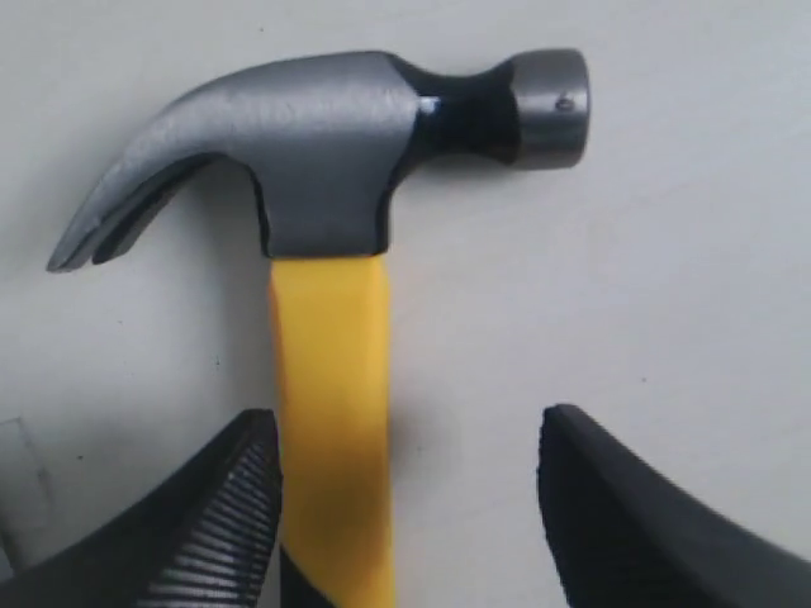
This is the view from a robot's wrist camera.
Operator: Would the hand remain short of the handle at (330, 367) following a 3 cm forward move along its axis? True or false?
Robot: False.
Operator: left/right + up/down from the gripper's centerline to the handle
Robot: Left: 1.5 cm, then up: 0.9 cm.
